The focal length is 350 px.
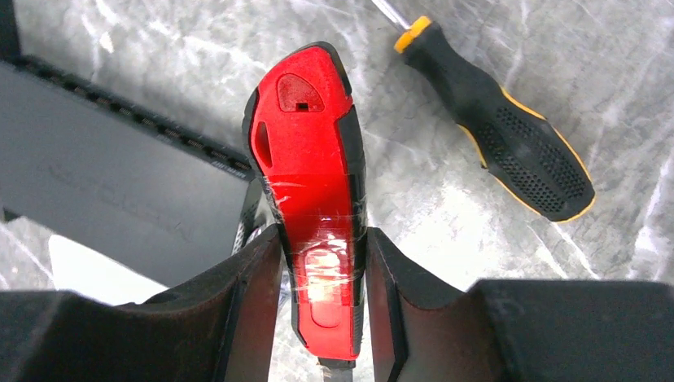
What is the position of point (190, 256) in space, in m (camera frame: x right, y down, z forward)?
(-0.085, 0.038, 0.206)

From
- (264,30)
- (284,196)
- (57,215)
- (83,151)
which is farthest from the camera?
(57,215)

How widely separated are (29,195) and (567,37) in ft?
0.992

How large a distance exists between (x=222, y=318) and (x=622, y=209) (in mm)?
178

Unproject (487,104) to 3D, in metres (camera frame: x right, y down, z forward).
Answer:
(0.058, -0.034, 0.136)

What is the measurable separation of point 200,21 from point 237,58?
25mm

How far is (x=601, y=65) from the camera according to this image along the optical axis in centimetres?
13.9

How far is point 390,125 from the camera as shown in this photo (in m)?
0.170

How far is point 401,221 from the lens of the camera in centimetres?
19.0

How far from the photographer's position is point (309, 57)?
0.101 meters

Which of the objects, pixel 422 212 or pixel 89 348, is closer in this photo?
pixel 89 348

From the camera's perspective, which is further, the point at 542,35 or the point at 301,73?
the point at 542,35

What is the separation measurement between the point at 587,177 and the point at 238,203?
0.155 meters

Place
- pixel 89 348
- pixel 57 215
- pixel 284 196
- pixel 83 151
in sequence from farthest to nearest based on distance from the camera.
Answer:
pixel 57 215 > pixel 83 151 > pixel 284 196 > pixel 89 348

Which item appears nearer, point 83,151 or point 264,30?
point 264,30

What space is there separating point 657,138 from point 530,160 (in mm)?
62

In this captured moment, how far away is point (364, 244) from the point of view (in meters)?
0.137

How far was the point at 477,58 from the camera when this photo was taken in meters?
0.149

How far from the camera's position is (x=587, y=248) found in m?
0.171

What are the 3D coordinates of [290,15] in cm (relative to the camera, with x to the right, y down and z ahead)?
(-2.1, -8.1, 16.1)

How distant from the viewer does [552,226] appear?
17.1 centimetres

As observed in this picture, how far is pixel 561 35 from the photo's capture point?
13.8 centimetres

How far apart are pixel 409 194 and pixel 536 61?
0.266ft
